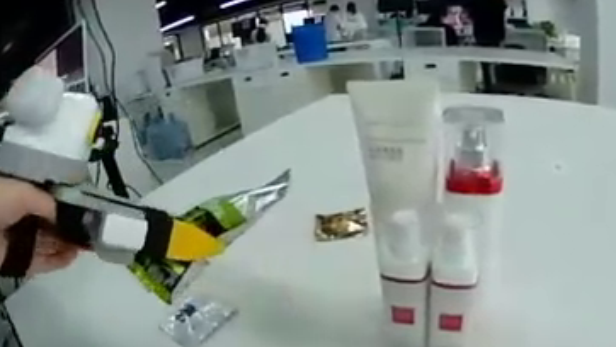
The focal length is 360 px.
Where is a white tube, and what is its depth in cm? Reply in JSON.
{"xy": [395, 113], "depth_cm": 20.9}
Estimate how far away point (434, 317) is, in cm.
21.0
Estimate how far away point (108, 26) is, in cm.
323.6
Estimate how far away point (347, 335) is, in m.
0.28
